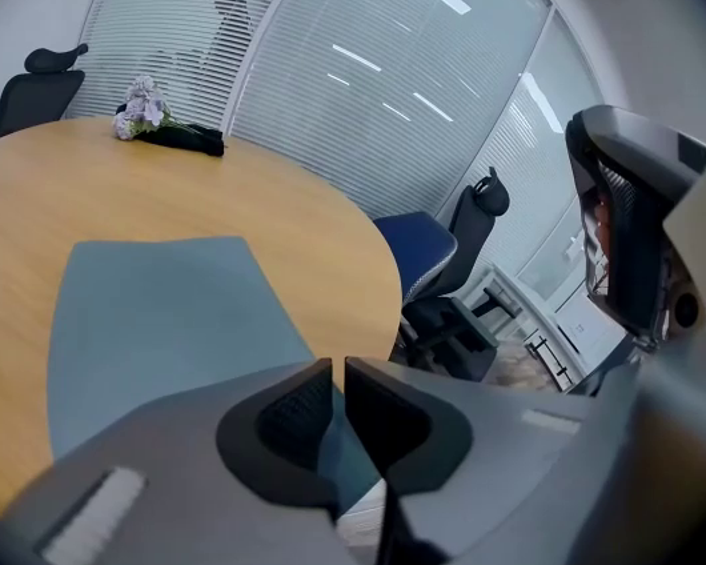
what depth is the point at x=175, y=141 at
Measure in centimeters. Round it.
28cm.
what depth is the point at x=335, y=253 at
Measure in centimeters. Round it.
29cm.
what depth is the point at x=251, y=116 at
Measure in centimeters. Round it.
58cm.
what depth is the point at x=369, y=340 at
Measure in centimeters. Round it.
20cm.
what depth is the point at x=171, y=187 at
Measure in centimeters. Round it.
20cm.
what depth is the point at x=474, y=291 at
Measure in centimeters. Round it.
144cm.
